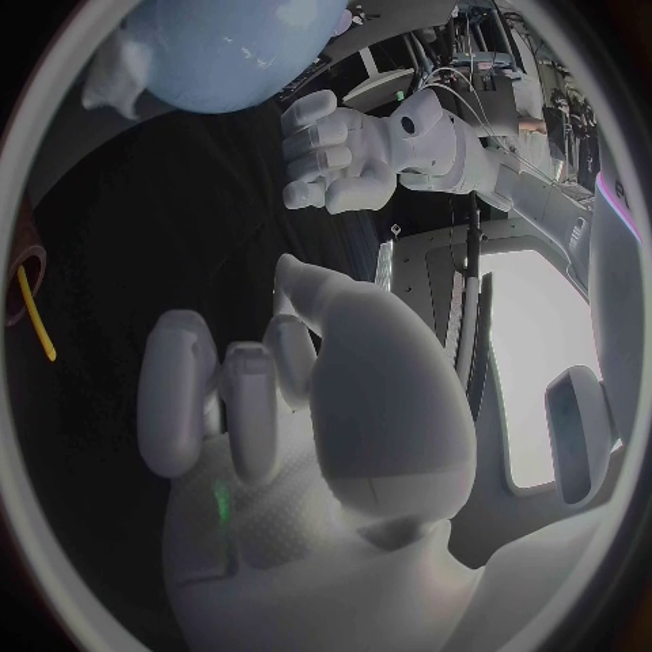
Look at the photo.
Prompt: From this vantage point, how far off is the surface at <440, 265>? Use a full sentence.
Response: In camera coordinates, the surface at <440, 265> has a depth of 190.5 centimetres.

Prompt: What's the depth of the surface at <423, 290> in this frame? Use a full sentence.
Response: The surface at <423, 290> appears at a camera distance of 182.9 centimetres.

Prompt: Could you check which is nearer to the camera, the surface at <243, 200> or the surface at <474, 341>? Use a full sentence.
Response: In the comparison between the surface at <243, 200> and the surface at <474, 341>, the closer to the camera is the surface at <474, 341>.

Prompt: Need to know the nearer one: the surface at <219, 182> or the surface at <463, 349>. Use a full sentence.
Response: Between the surface at <463, 349> and the surface at <219, 182>, the nearer to the camera turns out to be the surface at <463, 349>.

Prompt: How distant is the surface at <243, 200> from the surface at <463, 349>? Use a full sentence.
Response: In the real scene, the surface at <463, 349> and the surface at <243, 200> are separated by 88.0 centimetres, point to point.

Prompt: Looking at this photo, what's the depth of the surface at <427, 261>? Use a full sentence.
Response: In this image, the depth of the surface at <427, 261> is roughly 205.0 centimetres.

